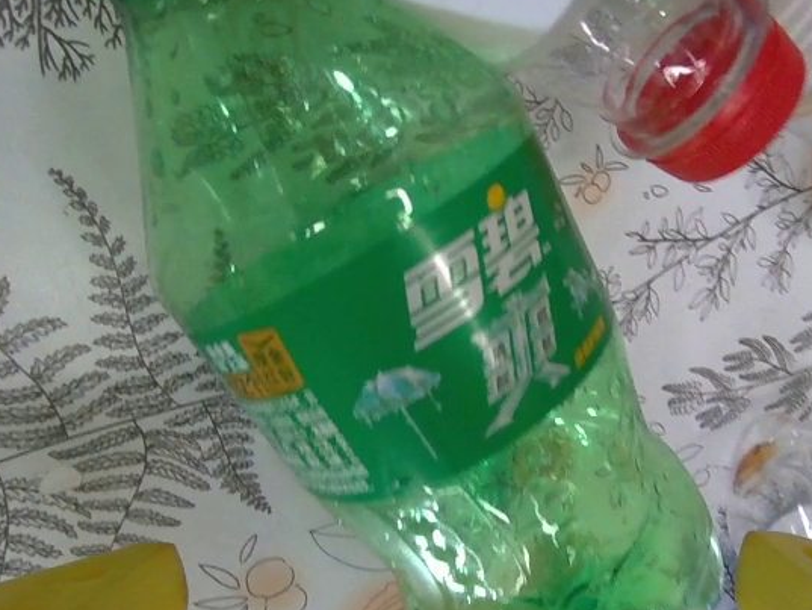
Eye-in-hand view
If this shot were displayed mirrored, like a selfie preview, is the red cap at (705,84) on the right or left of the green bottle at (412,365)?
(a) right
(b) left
b
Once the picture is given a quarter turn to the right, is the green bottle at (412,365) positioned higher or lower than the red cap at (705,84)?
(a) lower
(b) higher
b
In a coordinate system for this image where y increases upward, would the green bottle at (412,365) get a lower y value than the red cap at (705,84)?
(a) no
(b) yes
b
